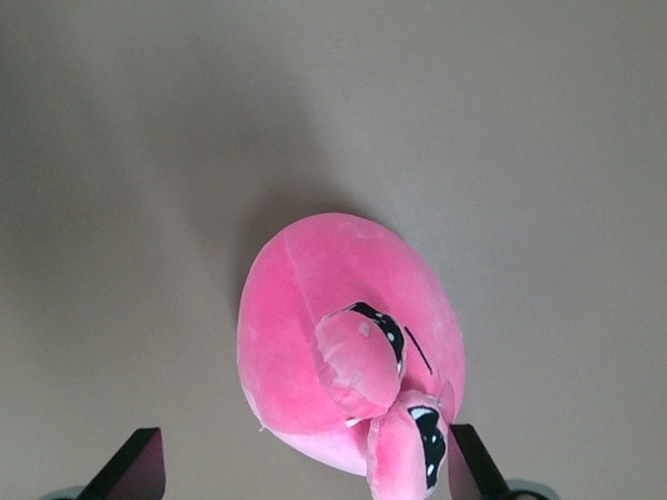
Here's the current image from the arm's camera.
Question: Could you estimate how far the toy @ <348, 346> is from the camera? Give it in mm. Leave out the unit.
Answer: 209

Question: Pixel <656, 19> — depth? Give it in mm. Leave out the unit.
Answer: 375

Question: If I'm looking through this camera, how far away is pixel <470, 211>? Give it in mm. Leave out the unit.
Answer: 393

